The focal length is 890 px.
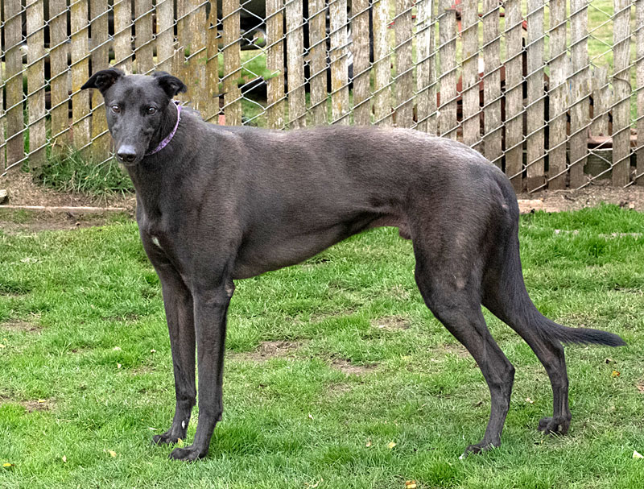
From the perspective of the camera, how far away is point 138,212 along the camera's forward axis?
14.2ft

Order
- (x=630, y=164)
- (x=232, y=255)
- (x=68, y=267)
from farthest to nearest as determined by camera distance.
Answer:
(x=630, y=164)
(x=68, y=267)
(x=232, y=255)

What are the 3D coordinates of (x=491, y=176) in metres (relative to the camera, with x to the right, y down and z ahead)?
(0.79, -0.32, 4.16)

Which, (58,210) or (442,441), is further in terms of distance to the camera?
(58,210)

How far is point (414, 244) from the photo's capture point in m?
4.18

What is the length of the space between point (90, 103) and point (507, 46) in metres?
3.74

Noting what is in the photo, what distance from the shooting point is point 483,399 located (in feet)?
15.9

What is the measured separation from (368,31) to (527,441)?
4403 mm

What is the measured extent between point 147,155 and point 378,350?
2114mm

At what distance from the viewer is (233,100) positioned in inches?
304

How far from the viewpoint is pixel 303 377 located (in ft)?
17.0

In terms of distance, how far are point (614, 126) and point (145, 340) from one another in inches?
175

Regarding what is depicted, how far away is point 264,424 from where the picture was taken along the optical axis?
4.59 metres

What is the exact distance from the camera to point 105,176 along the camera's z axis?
7.76 metres

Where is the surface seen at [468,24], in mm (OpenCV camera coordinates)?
(1258, -1893, 7668)

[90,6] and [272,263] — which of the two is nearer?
[272,263]

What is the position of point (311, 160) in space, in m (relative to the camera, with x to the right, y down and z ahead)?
(-0.05, -0.41, 4.32)

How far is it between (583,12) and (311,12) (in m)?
2.29

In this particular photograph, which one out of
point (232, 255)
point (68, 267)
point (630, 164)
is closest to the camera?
point (232, 255)

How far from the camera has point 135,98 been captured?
3969 mm

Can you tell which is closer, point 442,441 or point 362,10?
point 442,441

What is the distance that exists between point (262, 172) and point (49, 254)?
127 inches

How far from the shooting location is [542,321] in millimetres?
4383
